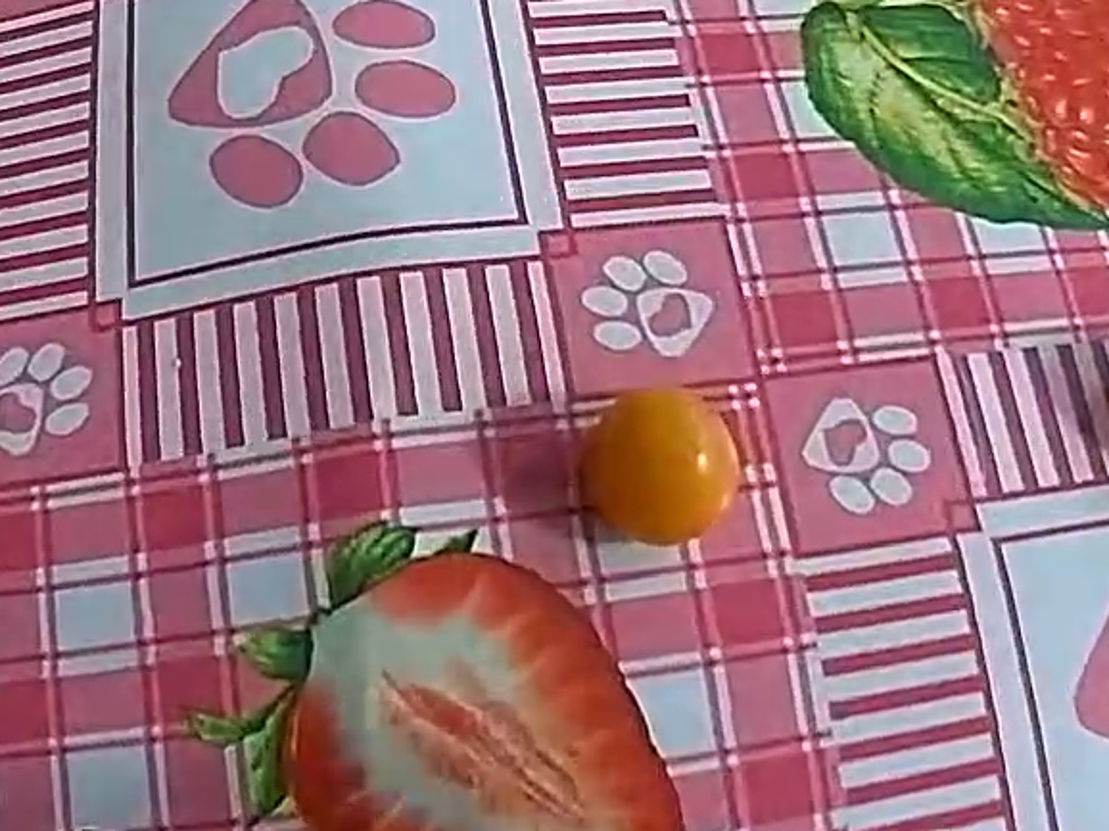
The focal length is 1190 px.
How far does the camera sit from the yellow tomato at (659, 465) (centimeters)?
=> 15.6
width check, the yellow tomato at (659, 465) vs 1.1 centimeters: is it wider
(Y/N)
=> Y
